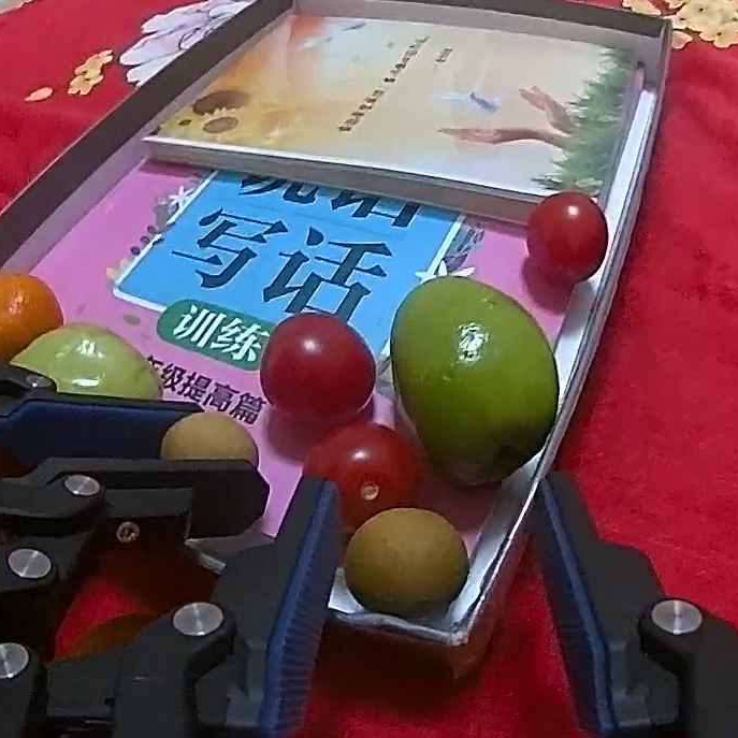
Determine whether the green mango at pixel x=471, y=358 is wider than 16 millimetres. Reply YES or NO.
YES.

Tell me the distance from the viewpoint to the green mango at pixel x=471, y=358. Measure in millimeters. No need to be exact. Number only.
153

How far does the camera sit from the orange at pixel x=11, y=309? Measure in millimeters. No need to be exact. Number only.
185

